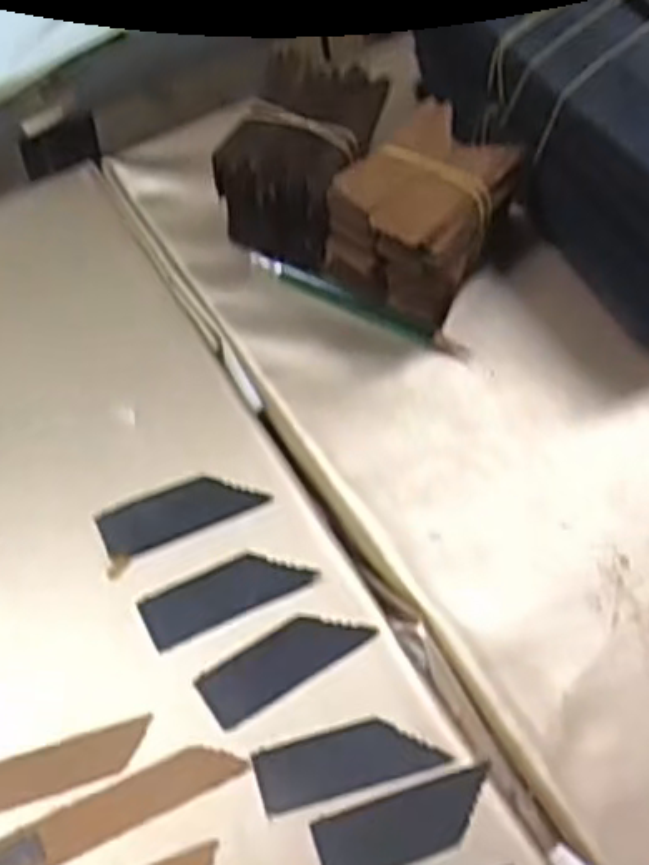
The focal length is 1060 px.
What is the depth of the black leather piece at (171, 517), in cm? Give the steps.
Edge pixels: (109, 556), (266, 493)
Real size ≈ 6.7 cm
Size in pixels = √((266 − 109)² + (556 − 493)²) = 169 px
Depth = focal length × real size ÷ size in pixels = 1060 × 6.7 ÷ 169 = 42.0 cm
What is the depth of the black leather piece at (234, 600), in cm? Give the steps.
Edge pixels: (154, 645), (315, 571)
Real size ≈ 6.8 cm
Size in pixels = √((315 − 154)² + (645 − 571)²) = 177 px
Depth = focal length × real size ÷ size in pixels = 1060 × 6.8 ÷ 177 = 40.7 cm
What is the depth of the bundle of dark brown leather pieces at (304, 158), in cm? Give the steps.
Edge pixels: (327, 60), (252, 251)
Real size ≈ 9.2 cm
Size in pixels = √((327 − 252)² + (251 − 60)²) = 205 px
Depth = focal length × real size ÷ size in pixels = 1060 × 9.2 ÷ 205 = 47.6 cm
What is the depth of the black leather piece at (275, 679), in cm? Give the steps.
Edge pixels: (219, 725), (372, 628)
Real size ≈ 6.7 cm
Size in pixels = √((372 − 219)² + (725 − 628)²) = 181 px
Depth = focal length × real size ÷ size in pixels = 1060 × 6.7 ÷ 181 = 39.2 cm
